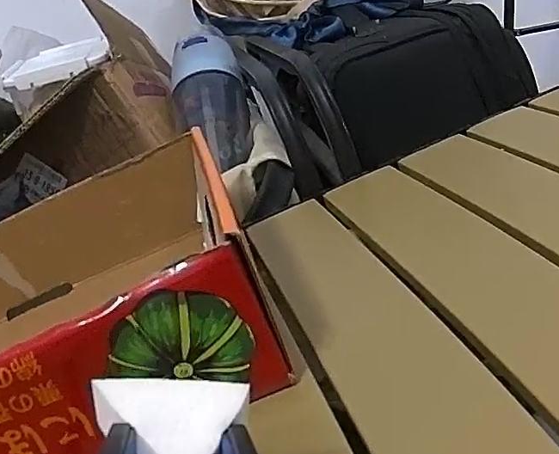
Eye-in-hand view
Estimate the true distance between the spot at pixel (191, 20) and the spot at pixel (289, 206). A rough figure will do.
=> Approximately 0.58 meters
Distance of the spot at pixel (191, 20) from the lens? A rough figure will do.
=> Approximately 0.96 meters
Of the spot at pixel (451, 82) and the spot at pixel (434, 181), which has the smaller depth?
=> The spot at pixel (434, 181)
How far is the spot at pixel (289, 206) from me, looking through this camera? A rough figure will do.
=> Approximately 0.49 meters
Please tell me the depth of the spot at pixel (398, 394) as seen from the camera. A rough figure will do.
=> Approximately 0.23 meters
